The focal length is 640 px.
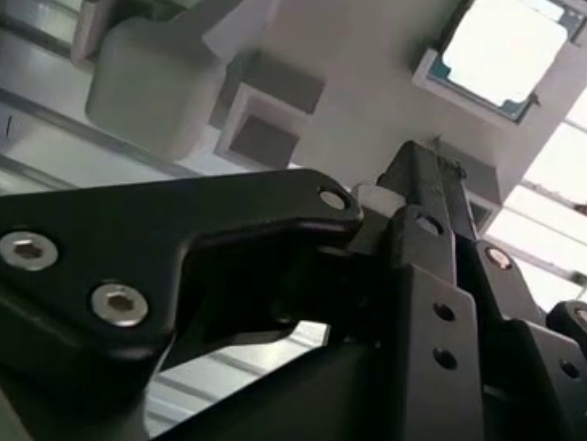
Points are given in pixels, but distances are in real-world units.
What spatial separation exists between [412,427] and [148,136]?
125 millimetres

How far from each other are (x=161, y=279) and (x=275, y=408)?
21mm

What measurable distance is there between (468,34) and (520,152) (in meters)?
0.07

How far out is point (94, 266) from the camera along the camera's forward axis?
0.08 meters

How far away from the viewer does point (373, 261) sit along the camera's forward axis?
112 millimetres

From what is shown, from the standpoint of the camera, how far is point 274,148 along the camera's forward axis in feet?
0.99

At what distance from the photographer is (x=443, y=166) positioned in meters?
0.16

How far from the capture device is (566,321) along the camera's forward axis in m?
0.11

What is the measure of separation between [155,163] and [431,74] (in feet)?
0.51

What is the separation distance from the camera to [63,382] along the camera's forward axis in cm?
7.2

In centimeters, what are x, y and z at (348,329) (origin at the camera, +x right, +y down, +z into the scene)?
(1.0, 1.9, 11.0)

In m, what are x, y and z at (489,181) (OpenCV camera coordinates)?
(0.093, -0.019, 0.294)

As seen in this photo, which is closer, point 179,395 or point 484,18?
point 484,18

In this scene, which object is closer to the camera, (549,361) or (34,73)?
(549,361)

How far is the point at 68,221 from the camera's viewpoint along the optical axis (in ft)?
0.27

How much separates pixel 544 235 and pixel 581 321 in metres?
0.24

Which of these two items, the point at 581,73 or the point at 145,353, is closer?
the point at 145,353

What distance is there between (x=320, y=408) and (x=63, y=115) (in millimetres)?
305

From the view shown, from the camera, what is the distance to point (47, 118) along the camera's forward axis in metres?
0.35

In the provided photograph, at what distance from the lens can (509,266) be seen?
0.12 meters

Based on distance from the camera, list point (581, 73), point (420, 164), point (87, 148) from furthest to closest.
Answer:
point (87, 148) → point (581, 73) → point (420, 164)

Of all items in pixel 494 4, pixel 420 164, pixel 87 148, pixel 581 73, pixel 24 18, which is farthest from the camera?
pixel 87 148

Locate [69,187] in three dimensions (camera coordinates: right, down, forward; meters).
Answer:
(-0.122, -0.018, 0.370)
